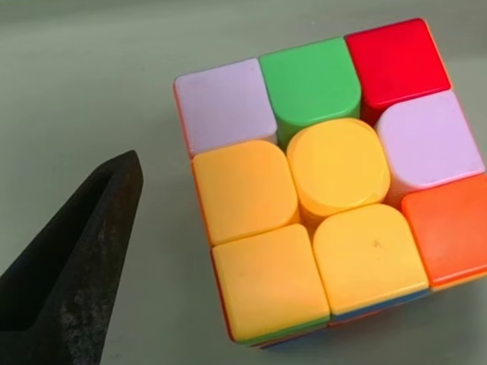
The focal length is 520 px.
<question>How much jaw opening does the cube require? Answer in a sentence.</question>
<answer>The cube is approximately 19 mm in width.</answer>
<question>In this picture, how far from the camera is the cube? Answer in a sentence.</question>
<answer>The range from the camera to the cube is 101 mm.</answer>
